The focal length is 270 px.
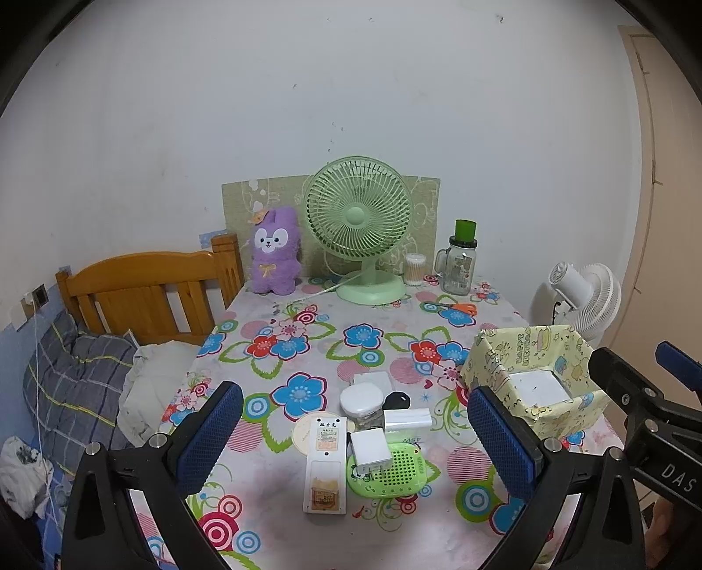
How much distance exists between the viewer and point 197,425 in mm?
73

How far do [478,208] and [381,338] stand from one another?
1.669ft

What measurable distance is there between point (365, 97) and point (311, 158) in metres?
0.223

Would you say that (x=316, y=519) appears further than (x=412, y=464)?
No

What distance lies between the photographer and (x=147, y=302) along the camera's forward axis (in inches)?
28.51

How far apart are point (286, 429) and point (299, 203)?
1.829 ft

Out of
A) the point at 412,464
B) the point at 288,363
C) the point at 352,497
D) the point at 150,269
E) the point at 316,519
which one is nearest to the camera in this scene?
the point at 316,519

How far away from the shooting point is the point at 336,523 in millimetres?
212

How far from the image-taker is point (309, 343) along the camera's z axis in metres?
0.492

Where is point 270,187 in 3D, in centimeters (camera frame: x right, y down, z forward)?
(-22.2, -31.7, 64.0)

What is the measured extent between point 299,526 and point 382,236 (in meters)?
0.484

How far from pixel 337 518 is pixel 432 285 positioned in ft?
2.013

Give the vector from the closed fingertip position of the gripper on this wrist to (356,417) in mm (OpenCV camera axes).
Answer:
(3, 99, 177)

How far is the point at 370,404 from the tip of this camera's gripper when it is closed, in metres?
0.198

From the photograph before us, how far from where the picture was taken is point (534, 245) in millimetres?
754

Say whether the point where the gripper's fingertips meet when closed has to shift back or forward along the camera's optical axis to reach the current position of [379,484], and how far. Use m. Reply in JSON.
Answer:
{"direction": "forward", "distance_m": 0.117}

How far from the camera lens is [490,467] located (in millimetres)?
257

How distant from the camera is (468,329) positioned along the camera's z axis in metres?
0.521

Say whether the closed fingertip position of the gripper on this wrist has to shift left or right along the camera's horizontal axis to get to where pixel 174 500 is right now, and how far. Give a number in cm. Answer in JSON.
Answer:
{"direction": "left", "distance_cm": 4.3}

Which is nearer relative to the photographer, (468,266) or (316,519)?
(316,519)

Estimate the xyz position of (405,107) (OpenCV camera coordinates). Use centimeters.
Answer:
(13.4, -51.7, 55.2)

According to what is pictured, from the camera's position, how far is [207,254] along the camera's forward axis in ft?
2.195

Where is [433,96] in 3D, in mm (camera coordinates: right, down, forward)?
(212, -559, 534)

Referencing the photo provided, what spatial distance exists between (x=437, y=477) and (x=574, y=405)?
181mm

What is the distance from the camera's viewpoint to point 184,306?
74.8cm

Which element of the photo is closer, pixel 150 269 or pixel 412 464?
pixel 412 464

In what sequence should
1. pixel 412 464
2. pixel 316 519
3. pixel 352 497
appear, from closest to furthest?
pixel 316 519 → pixel 352 497 → pixel 412 464
